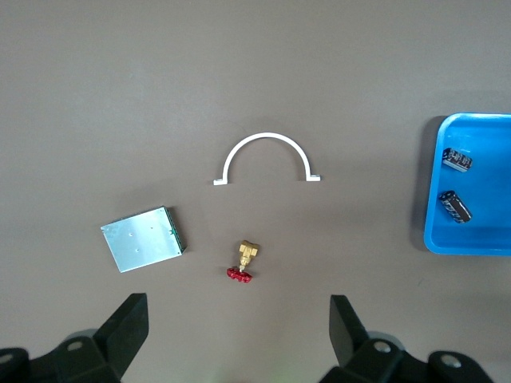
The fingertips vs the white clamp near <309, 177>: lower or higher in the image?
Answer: Lower
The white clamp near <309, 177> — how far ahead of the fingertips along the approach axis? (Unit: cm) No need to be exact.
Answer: 41 cm
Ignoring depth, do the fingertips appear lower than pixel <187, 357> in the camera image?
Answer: No
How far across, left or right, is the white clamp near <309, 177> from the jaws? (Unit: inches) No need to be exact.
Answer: Right: 4 in
